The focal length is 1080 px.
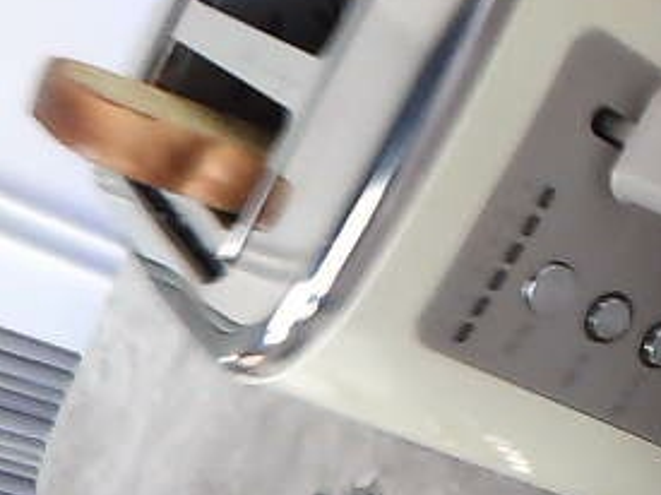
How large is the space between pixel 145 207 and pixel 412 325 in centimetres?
12.5

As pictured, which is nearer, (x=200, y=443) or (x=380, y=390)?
(x=380, y=390)

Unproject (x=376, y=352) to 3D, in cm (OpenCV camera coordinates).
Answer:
(1.1, 2.5, 26.2)

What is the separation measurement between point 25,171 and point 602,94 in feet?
3.846

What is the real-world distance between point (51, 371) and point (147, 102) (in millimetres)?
1216

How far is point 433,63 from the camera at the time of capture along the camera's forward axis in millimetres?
246

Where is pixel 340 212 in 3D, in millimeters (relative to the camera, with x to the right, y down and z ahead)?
(2, -8, 251)

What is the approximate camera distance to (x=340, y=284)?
0.822 ft

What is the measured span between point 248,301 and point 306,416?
0.336 m

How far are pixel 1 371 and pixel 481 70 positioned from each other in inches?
51.91

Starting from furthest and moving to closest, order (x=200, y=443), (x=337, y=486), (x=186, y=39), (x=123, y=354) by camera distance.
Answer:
(x=123, y=354) > (x=200, y=443) > (x=337, y=486) > (x=186, y=39)

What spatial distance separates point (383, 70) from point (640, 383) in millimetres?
109

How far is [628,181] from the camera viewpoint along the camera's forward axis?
0.242m

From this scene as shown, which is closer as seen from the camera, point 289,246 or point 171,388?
point 289,246

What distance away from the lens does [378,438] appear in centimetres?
53.2

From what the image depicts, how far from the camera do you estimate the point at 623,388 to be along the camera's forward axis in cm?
28.6

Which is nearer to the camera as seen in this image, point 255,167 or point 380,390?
point 380,390

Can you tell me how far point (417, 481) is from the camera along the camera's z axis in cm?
49.2

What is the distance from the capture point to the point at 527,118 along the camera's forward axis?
0.249 meters

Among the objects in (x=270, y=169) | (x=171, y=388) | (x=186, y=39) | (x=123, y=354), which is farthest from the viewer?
(x=123, y=354)

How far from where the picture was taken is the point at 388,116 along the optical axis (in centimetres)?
25.1

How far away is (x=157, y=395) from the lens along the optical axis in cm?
79.0

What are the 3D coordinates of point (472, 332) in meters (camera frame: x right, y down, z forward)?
(0.035, 0.021, 0.264)
